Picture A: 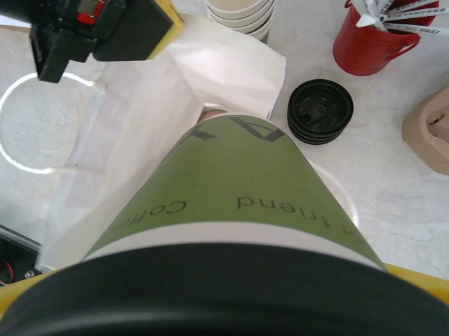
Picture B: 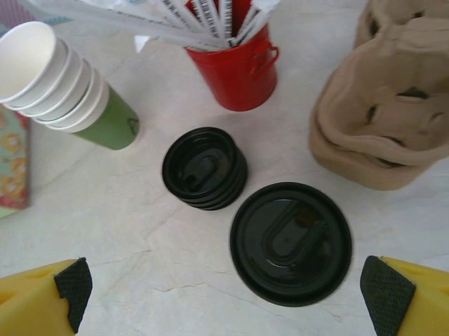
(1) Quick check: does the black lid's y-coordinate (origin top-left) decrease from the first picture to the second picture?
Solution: no
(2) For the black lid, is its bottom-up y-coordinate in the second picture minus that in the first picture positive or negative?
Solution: negative
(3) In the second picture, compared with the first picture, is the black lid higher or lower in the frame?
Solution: lower
